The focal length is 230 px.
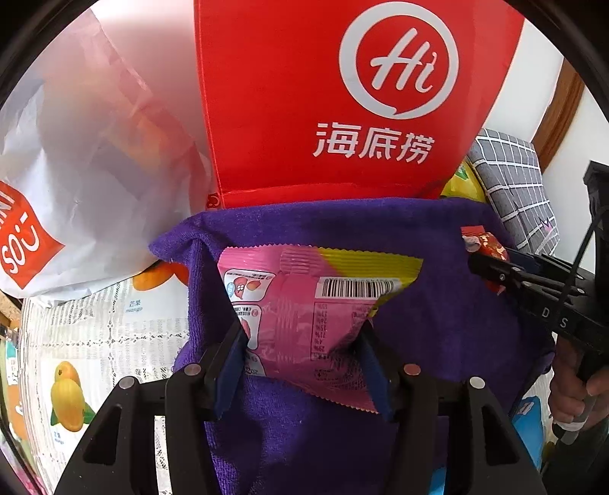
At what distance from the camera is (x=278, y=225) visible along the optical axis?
0.175m

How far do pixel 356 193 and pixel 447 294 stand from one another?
0.123 metres

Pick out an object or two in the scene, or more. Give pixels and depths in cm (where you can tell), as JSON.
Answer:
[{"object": "fruit-print cloth", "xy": [95, 343]}, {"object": "white plastic bag", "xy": [95, 152]}, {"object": "purple towel", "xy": [438, 305], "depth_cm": 17.7}]

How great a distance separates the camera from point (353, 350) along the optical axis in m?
0.101

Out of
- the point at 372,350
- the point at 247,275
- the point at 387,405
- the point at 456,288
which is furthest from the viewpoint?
the point at 456,288

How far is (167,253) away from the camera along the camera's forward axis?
0.142 meters

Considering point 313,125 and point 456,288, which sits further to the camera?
point 456,288

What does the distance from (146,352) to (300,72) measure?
7.95 inches

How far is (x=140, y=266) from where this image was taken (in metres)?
0.156

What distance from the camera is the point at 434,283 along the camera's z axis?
0.187 meters

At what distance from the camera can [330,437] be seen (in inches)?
4.68

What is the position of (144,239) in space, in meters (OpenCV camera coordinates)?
(-0.110, -0.018, 0.138)

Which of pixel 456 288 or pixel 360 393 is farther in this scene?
pixel 456 288

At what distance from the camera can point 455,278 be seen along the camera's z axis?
190mm

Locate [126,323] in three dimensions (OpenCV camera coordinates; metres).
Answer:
(-0.137, 0.046, 0.143)

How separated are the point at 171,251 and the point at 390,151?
17.0cm

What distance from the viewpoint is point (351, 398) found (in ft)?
0.360

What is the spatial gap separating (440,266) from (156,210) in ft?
0.797
